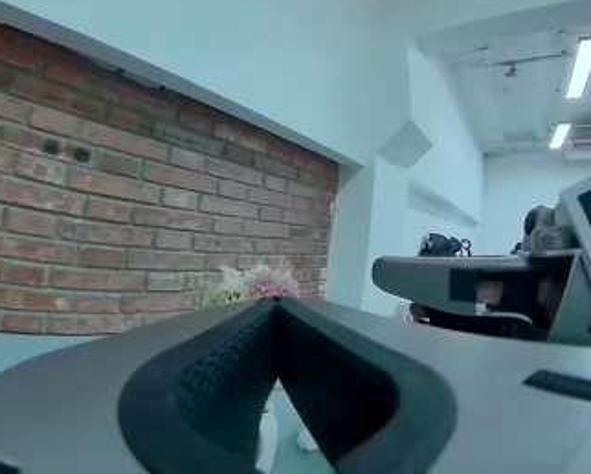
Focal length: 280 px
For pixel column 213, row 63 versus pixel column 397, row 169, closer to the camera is pixel column 213, row 63.
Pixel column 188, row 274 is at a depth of 80.2 centimeters.
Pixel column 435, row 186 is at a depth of 215.0 centimeters.
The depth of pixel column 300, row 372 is 10.6 centimeters.
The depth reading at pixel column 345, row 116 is 107.1 centimeters.
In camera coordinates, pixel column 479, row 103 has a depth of 331.5 centimeters.
